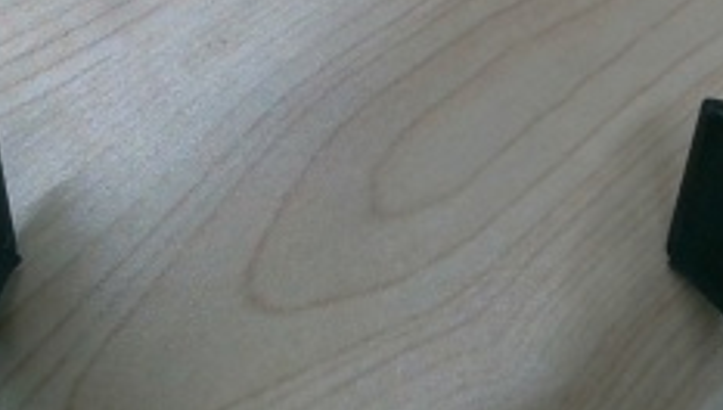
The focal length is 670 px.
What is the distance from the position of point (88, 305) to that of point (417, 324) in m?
0.05

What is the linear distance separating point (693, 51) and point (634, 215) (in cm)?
3.3

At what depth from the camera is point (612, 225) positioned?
0.354 feet

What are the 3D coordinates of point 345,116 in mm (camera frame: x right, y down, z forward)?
(-3, -14, 107)

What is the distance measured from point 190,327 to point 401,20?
6.1 cm

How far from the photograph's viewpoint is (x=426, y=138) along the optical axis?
4.25 inches

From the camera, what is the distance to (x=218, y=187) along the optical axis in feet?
0.33

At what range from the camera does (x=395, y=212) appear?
10.4 cm

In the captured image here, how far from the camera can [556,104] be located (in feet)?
0.37

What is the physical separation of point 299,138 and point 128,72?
0.03 meters

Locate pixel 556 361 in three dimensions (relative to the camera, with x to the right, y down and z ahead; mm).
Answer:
(27, 22, 101)

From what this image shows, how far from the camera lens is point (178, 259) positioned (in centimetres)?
9.8

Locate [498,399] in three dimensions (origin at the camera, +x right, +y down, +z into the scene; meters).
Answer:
(0.019, 0.027, 0.098)

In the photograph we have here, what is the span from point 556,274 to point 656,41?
4.6 cm

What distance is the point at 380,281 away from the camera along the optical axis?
0.10m

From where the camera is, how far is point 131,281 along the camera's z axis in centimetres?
9.6

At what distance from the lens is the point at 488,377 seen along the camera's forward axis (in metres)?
0.10

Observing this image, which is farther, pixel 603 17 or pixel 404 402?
pixel 603 17

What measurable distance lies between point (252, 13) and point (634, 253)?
0.07 m

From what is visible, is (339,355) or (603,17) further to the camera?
(603,17)

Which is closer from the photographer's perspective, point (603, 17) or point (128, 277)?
point (128, 277)
